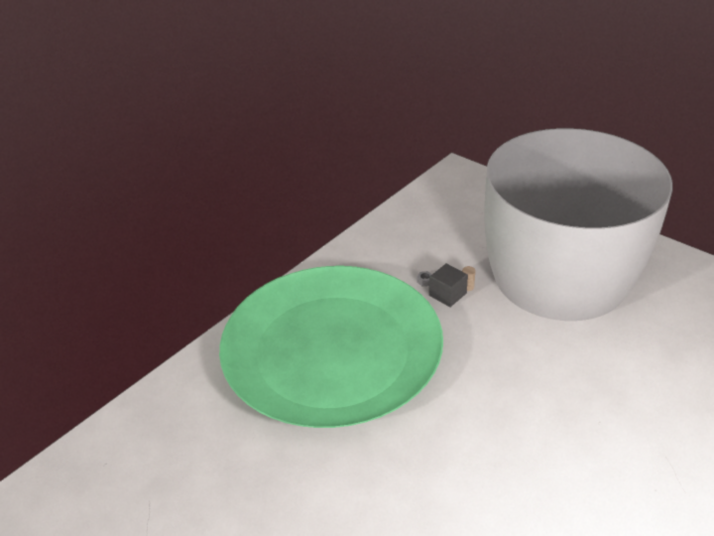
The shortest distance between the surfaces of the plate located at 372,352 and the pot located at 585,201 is 10 cm.
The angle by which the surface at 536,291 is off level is 80°.
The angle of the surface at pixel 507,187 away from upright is 5°.
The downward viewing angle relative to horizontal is 40°.
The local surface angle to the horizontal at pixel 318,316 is 0°.
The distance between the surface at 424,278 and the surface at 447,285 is 7 cm.
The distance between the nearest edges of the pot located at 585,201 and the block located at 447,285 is 3 cm.
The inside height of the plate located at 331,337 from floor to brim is 2 cm.
